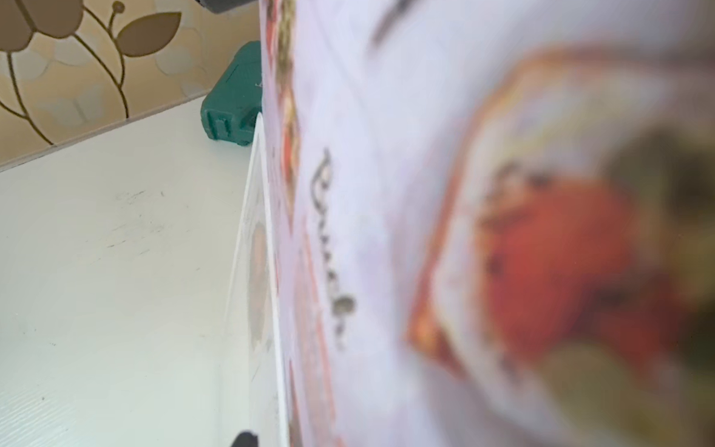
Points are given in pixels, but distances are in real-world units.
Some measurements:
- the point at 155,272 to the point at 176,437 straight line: 184mm.
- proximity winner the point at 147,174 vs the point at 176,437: The point at 176,437.
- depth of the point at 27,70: 560mm.
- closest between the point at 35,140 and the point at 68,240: The point at 68,240.
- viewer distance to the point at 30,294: 451mm.
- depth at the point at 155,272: 477mm.
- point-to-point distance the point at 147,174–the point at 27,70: 238mm.
